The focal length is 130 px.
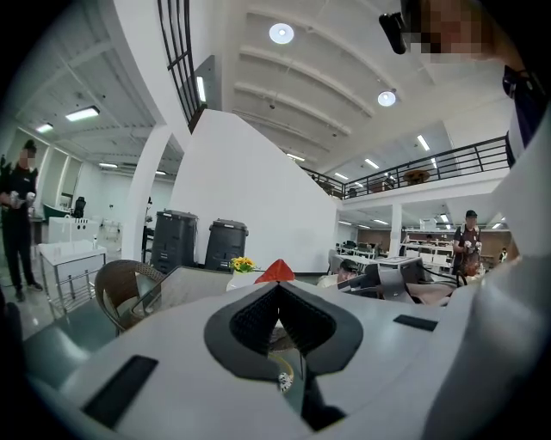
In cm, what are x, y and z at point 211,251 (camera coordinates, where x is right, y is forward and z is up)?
(-89.9, 166.9, -44.7)

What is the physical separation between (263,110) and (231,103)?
1403 mm

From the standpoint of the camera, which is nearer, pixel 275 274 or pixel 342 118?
pixel 275 274

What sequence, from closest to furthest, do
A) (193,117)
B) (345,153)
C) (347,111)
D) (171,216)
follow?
(171,216) < (193,117) < (347,111) < (345,153)

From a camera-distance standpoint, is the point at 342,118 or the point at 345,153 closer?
the point at 342,118

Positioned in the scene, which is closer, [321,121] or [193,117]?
[193,117]

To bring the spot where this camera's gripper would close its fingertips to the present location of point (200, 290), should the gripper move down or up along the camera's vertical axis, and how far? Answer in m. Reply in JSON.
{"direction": "down", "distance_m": 0.328}

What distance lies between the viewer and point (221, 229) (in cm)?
173.0

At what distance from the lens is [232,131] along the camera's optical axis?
245.5cm

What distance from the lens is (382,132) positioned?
3518mm

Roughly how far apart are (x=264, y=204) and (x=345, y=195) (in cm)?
459.0

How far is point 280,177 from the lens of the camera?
9.159ft

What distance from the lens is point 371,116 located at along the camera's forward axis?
3.753 meters

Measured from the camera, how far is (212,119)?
90.60 inches

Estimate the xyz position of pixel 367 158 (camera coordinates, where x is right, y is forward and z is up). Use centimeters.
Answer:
(443.8, 525.3, 297.7)

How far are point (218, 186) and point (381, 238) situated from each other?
8.410 m

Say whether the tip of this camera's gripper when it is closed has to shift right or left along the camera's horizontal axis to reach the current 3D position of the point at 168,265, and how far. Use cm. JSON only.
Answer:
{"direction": "left", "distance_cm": 144.8}

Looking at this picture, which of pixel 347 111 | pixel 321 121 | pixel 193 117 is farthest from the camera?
pixel 321 121

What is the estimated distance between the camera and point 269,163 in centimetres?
272.0

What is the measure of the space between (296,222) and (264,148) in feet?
5.979

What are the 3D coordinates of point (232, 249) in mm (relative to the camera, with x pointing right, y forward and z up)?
(-625, 1763, -432)

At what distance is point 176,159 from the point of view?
2858 mm

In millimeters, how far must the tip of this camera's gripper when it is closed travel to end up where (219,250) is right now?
1820

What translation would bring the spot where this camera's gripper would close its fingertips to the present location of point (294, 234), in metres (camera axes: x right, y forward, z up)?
(0.412, 2.787, -0.284)

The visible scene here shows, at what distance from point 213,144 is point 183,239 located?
197.8cm

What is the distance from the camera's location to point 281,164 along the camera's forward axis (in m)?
2.817

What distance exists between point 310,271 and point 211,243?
7.911 feet
